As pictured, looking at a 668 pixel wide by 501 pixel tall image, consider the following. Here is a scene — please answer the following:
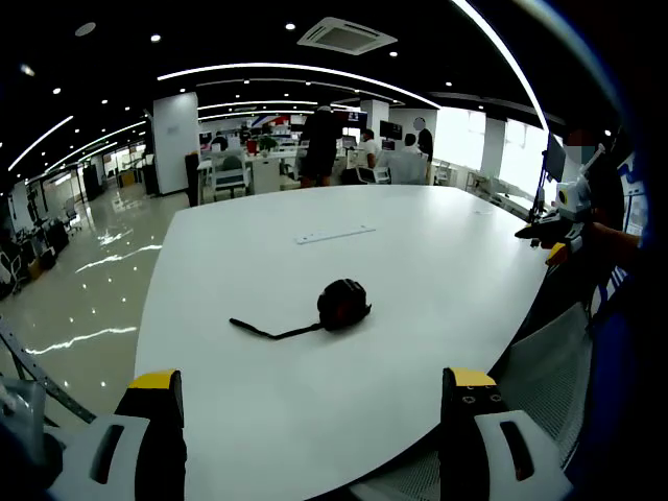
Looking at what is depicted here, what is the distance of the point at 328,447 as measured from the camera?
0.701ft

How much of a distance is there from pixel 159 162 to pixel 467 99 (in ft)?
25.027

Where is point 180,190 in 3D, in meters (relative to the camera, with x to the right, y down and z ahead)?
(-3.288, -1.707, 4.162)

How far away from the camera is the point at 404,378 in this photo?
299mm

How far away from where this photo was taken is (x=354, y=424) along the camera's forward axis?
0.242 meters

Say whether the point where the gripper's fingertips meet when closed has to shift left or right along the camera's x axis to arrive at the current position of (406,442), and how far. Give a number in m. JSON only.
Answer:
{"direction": "right", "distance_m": 0.110}

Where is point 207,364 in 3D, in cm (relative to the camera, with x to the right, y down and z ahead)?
(-19.1, 16.6, 30.5)

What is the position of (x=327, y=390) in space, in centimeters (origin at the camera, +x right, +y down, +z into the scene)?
(0.7, 18.5, 28.7)

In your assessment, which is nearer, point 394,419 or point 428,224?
point 394,419

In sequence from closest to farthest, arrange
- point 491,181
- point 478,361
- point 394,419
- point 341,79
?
1. point 394,419
2. point 478,361
3. point 491,181
4. point 341,79

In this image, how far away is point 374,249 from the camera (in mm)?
625

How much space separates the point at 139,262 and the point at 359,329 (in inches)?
113.60

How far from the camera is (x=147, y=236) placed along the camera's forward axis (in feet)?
8.453

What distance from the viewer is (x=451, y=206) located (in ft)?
3.538

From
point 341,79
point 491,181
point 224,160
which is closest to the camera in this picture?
point 224,160

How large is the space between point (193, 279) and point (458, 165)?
6045 mm

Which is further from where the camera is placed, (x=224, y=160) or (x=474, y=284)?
(x=224, y=160)

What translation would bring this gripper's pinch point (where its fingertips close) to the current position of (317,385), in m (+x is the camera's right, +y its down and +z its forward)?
(-0.010, 0.121, 0.178)

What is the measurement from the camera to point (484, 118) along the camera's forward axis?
11.180 feet

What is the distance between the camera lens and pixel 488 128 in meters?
3.430

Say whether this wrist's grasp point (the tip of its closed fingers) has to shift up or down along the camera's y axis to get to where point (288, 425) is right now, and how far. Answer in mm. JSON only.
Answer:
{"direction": "down", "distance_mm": 158}

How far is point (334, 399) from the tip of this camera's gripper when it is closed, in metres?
0.209

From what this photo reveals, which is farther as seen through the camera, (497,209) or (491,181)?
(491,181)

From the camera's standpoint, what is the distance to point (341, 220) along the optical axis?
0.790m

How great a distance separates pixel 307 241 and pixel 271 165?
282.8cm

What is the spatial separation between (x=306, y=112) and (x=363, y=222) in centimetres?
651.7

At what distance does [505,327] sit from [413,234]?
45.4 cm
